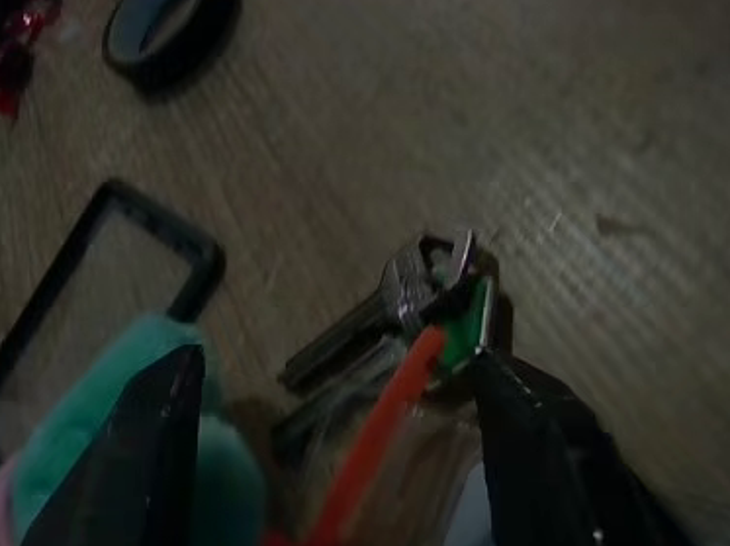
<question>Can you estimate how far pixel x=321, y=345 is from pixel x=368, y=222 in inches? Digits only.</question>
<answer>1.1</answer>
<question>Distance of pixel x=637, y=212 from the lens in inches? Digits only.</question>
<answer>5.1</answer>
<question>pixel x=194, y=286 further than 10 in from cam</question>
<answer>no</answer>
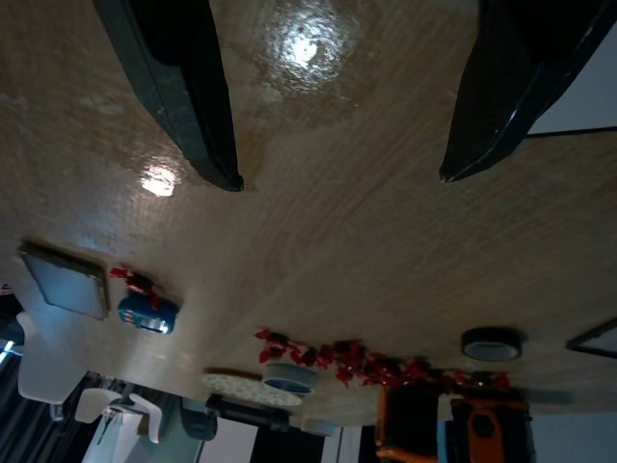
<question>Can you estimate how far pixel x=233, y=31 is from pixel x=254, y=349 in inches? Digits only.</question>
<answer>15.9</answer>
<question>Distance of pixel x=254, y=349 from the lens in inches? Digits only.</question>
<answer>18.9</answer>
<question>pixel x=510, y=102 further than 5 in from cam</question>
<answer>no</answer>
